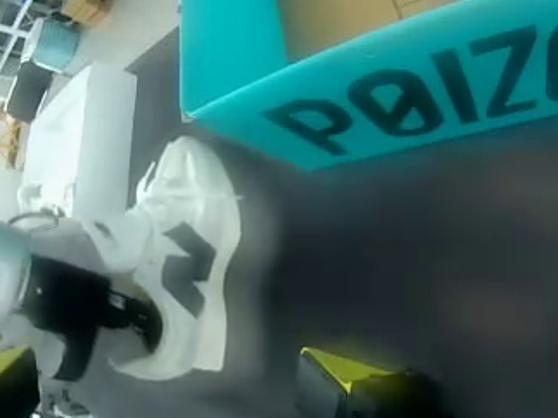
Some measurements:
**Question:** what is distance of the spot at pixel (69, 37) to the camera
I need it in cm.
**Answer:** 297.3 cm

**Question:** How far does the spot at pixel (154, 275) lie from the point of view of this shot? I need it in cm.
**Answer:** 35.1 cm

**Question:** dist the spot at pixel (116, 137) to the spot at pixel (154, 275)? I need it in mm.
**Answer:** 317 mm

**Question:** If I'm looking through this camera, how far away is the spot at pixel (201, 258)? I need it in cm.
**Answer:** 38.3 cm

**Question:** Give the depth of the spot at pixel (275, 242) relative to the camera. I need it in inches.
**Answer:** 14.9 in

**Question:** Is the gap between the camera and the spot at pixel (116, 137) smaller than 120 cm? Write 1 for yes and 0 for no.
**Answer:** 1

